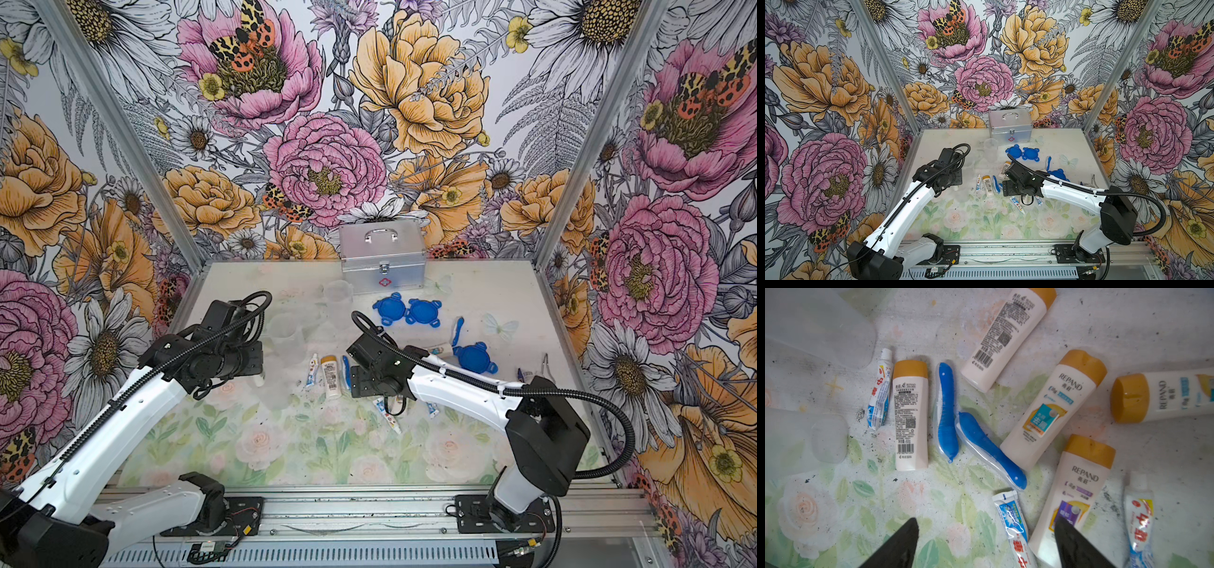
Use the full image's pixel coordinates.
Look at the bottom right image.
[request] Tell me the up/down offset of the white-blue tube located at <1015, 528> relative to the end effector's line of sight in the wrist image. Roughly is fine. Write numbers in words.
[reply] seven centimetres down
[request] With respect to the gripper, is the white-blue tube located at <1015, 528> located on the left or on the right?
[reply] right
[request] Where along the depth axis is the white-blue tube located at <1015, 528>, counting from the camera? Roughly is fine. Write numbers in words.
[reply] seventeen centimetres
